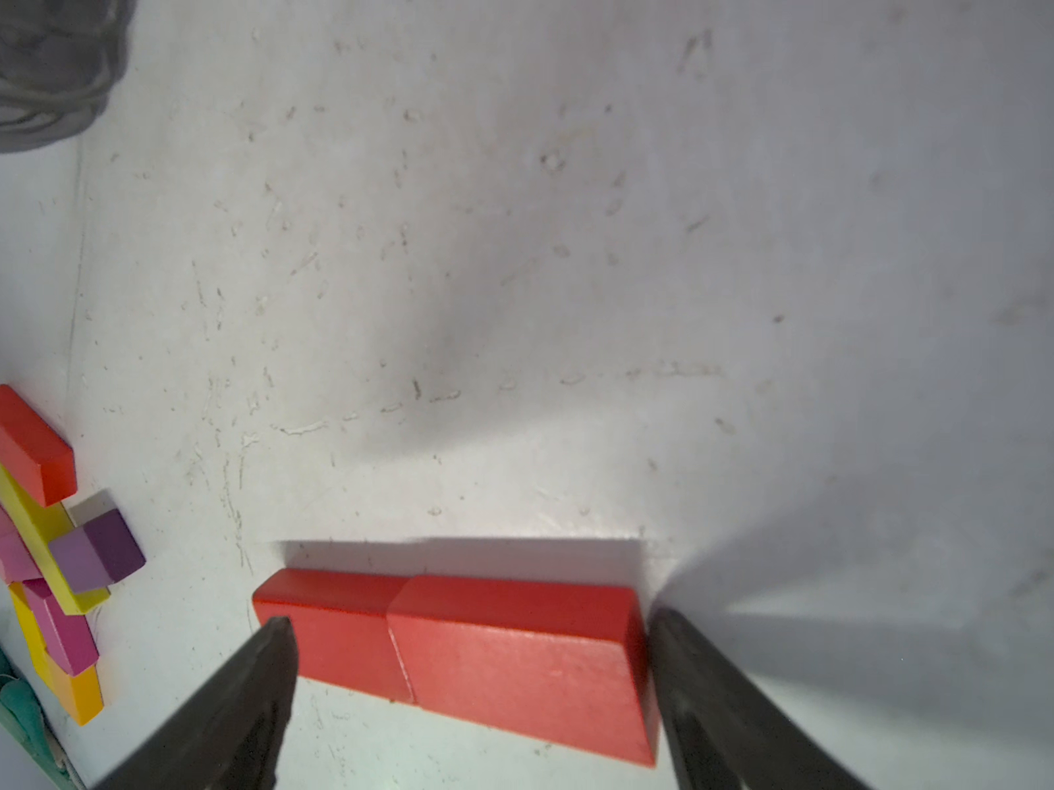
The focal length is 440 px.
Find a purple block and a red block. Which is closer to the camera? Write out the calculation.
Purple block: at (96, 552), depth ≈ 20.2 cm
Red block: at (333, 604), depth ≈ 12.8 cm
Compare the depths: 12.8 < 20.2
Closer to the camera: red block
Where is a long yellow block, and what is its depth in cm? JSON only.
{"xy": [39, 522], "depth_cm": 23.7}
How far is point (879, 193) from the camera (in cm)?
6.2
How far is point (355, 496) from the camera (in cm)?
13.0
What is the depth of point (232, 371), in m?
0.14
